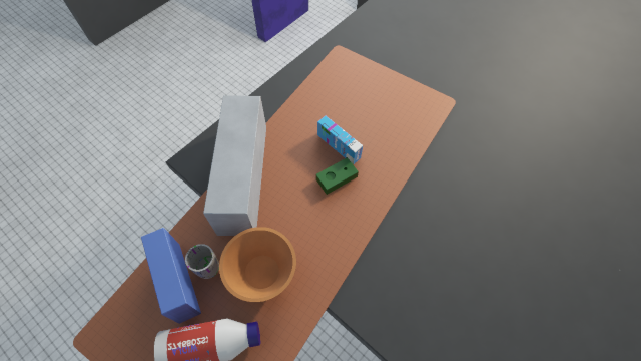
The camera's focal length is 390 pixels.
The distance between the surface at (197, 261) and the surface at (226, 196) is 11 centimetres.
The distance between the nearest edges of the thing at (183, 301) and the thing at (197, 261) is 1 centimetre.
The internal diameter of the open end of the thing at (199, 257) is 3 centimetres.
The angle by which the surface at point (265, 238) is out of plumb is 26°.
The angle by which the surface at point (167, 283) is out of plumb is 90°.
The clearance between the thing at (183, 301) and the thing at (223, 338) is 1 centimetre.
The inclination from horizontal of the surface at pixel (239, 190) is 0°.
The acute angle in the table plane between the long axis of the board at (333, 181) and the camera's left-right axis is 32°.
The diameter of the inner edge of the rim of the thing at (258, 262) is 10 centimetres.
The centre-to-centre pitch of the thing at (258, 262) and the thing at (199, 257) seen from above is 8 centimetres.
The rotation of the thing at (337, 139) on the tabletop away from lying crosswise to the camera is 45°.
